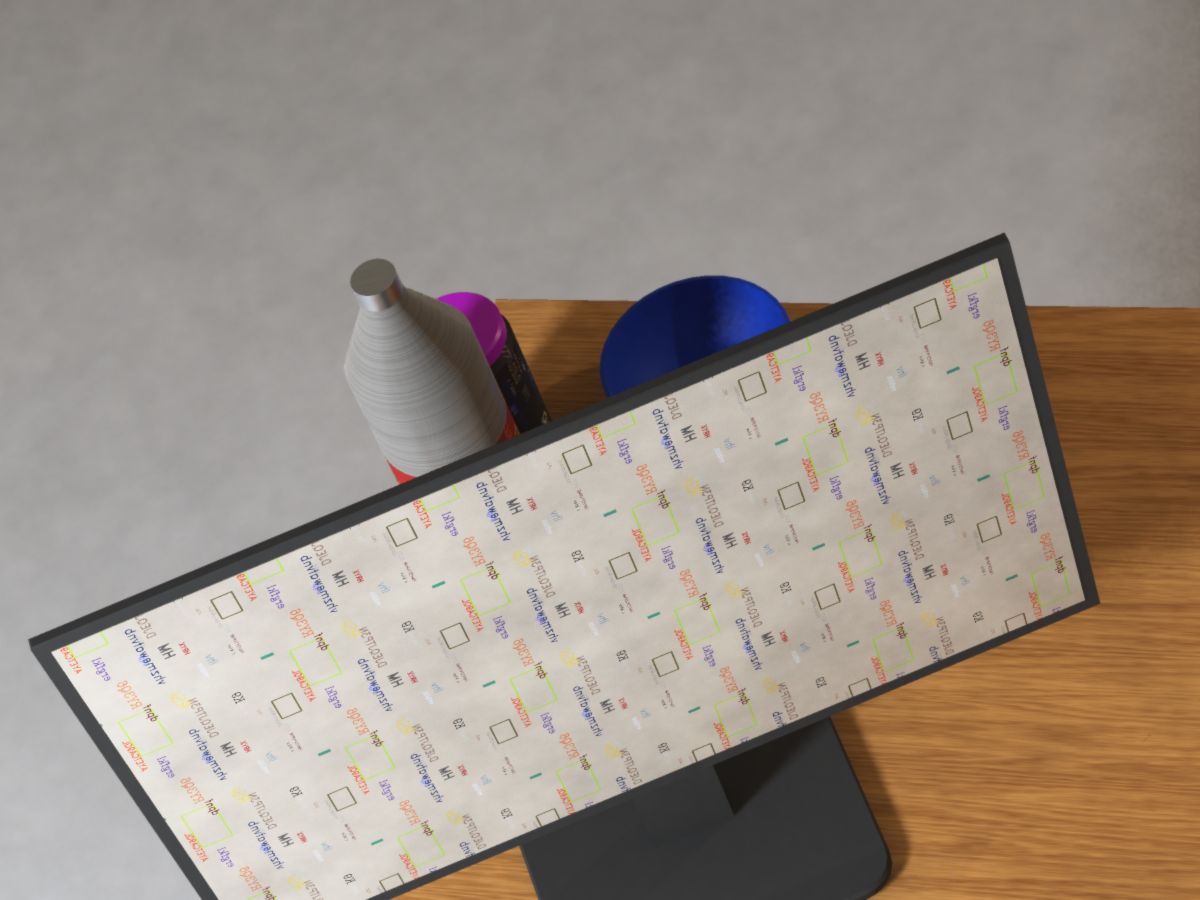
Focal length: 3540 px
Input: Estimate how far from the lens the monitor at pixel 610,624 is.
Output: approx. 2.08 metres
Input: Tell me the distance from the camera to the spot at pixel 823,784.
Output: approx. 2.28 metres
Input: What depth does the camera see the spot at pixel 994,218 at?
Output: approx. 3.33 metres
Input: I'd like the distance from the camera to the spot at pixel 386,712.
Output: approx. 2.08 metres
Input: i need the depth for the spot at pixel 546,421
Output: approx. 2.47 metres
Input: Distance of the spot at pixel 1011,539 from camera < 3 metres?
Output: yes
